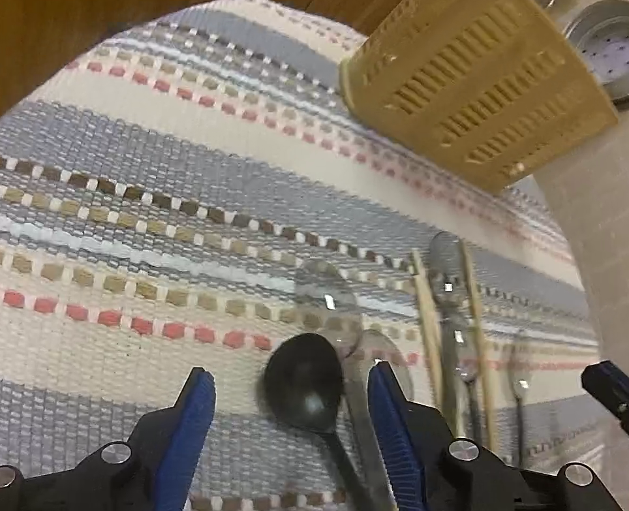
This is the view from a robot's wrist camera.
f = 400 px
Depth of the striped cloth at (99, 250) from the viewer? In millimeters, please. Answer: 144 millimeters.
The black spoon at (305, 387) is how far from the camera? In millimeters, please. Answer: 154 millimeters.
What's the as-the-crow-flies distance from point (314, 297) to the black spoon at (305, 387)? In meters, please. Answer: 0.051 meters.
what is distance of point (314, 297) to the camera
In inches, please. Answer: 7.6 inches.
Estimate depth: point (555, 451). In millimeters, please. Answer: 272 millimeters.
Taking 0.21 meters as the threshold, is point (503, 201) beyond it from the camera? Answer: Yep.
